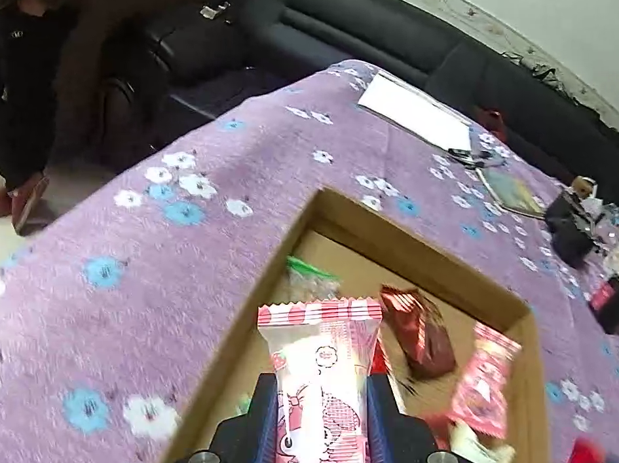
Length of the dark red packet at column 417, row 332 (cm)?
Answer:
6.2 cm
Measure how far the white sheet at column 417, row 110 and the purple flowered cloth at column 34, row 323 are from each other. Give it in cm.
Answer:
59.3 cm
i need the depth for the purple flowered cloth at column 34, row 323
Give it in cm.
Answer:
16.6 cm
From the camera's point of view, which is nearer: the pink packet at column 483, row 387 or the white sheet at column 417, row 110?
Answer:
the pink packet
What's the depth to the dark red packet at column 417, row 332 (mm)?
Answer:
246 mm
